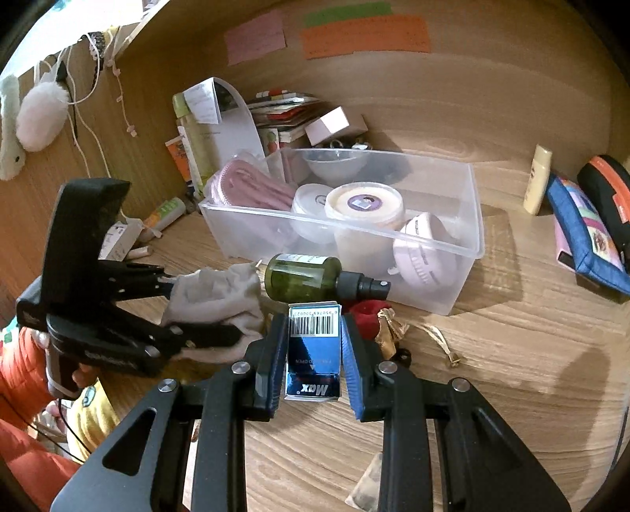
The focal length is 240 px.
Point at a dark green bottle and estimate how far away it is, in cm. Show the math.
Position in the image: (294, 278)
Opposite edges: (264, 277), (389, 282)
Span in the image = sqrt((389 - 264)^2 + (282 - 277)^2) = 125 px
Physical span: about 9.5 cm
Depth = focal length * physical span / span in the image = 240 * 9.5 / 125 = 18.2 cm
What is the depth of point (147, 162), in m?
0.368
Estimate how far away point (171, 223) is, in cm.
39.1
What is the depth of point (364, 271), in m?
0.189
